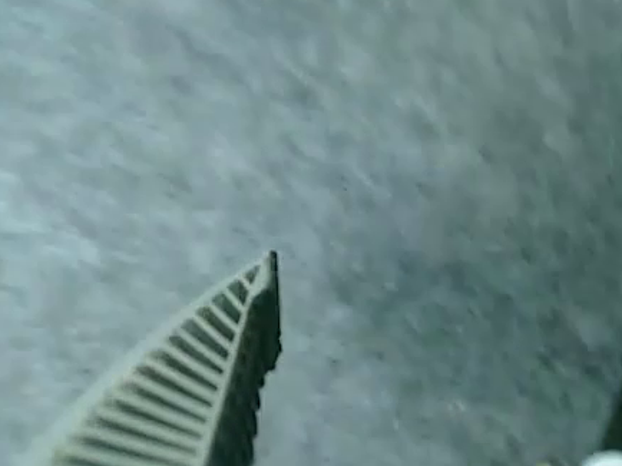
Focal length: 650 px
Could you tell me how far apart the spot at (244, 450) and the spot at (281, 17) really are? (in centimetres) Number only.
10.7
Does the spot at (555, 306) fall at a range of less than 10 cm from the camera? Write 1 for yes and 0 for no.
0
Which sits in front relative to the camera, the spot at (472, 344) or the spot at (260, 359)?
spot at (260, 359)
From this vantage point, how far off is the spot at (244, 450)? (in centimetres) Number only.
10.1
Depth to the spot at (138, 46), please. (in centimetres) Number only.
16.7
